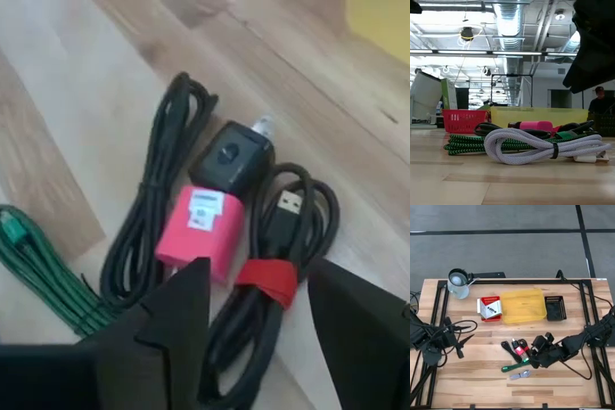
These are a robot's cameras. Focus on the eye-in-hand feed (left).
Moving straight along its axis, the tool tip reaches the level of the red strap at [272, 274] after 5.1 centimeters.
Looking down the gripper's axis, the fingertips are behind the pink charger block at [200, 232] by 6.4 centimeters.
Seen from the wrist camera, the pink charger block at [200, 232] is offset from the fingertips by 2.3 centimeters left.
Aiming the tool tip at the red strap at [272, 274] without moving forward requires 1.0 centimeters right and 3.2 centimeters down.
